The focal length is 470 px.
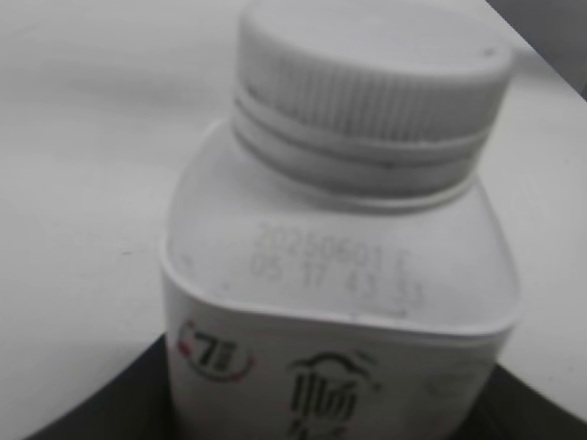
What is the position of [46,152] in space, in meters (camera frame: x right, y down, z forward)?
(-0.118, -0.033, 0.230)

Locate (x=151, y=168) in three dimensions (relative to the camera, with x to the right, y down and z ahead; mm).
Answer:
(-68, -24, 227)

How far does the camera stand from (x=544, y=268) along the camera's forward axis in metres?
0.199

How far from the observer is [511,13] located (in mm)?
569

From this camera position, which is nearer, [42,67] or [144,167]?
[144,167]

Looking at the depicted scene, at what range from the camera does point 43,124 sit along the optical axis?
24.8 centimetres

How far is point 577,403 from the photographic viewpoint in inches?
6.02

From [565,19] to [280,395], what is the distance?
652 millimetres

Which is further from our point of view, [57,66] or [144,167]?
[57,66]

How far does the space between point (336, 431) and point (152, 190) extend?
160mm

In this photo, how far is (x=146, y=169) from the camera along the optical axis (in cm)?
22.6

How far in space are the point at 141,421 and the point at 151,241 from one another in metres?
0.123

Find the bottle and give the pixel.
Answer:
[337,302]

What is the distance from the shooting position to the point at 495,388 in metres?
0.081

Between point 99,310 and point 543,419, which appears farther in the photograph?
point 99,310

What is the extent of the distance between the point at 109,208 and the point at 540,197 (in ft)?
0.671

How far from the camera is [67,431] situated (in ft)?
0.234

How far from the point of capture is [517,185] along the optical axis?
24.5 cm

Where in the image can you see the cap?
(371,76)
